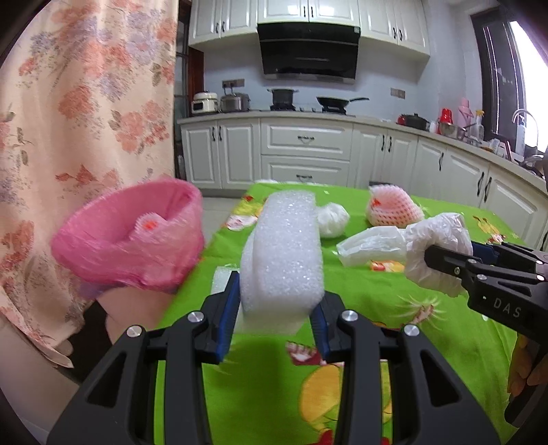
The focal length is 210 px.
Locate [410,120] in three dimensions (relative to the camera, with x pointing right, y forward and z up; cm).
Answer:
(121.9, 141.3, 93.4)

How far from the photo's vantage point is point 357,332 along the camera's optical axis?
0.066m

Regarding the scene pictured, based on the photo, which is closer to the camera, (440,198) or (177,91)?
(440,198)

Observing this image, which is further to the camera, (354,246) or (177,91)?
(177,91)

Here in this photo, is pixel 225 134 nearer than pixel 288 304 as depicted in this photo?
No

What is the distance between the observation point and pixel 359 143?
1486mm

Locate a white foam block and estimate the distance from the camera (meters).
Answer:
(284, 253), 0.096 meters

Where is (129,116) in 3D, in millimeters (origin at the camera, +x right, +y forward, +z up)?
(-361, 391, 274)

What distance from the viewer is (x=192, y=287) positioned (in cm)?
23.0

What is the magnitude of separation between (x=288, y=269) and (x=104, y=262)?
179 millimetres

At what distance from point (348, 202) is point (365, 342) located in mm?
402

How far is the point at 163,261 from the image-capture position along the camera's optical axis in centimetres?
20.4

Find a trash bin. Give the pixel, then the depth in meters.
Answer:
(137, 253), 0.173 meters

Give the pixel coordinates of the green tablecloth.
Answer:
[192,301]

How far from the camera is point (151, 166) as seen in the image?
1.696 ft

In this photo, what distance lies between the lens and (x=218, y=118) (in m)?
1.588

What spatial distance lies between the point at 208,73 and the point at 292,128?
1.328 meters

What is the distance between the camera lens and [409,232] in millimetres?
153

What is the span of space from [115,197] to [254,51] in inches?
87.30

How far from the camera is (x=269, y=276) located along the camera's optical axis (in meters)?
0.089
